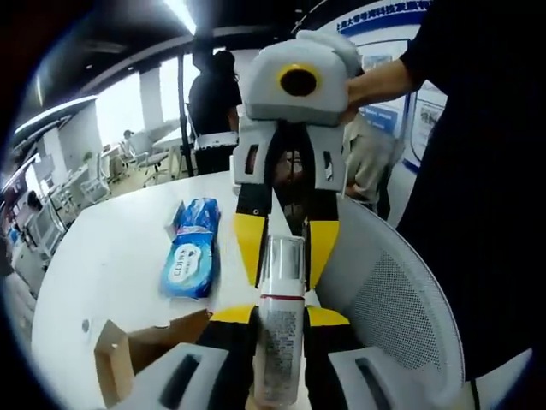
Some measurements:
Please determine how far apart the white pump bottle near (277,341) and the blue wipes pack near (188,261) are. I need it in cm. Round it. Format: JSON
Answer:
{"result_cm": 32}
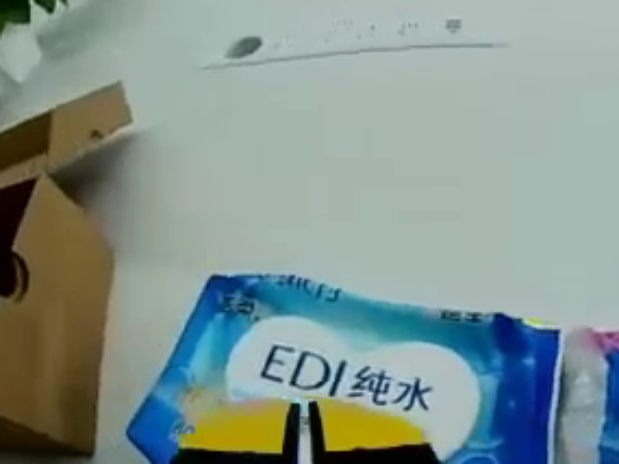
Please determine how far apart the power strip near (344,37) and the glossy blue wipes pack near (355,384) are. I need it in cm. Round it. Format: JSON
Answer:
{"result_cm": 33}
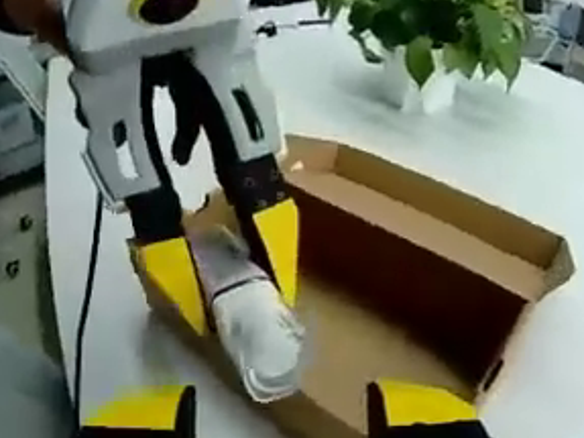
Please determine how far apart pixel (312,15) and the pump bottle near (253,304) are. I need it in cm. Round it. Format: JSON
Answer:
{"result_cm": 152}
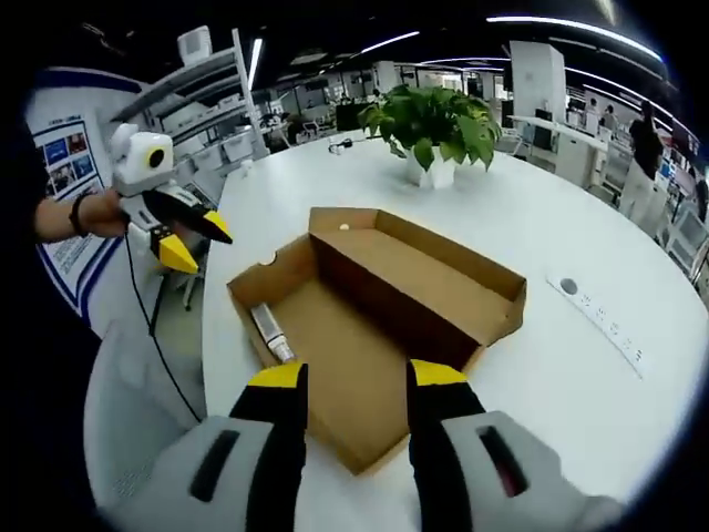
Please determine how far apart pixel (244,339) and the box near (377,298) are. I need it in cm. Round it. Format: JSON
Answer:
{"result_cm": 22}
